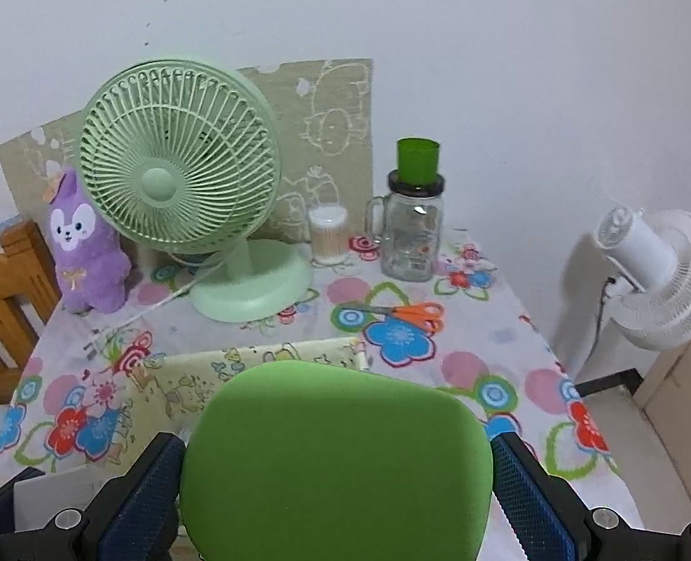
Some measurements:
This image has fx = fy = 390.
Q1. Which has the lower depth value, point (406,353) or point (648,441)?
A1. point (406,353)

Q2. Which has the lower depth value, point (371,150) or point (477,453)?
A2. point (477,453)

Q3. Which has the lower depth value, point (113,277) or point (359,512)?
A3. point (359,512)

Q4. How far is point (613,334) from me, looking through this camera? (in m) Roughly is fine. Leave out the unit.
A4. 0.99

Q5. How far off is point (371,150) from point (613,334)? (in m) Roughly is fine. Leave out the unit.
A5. 0.96

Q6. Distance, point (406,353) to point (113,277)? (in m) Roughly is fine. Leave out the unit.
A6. 0.41

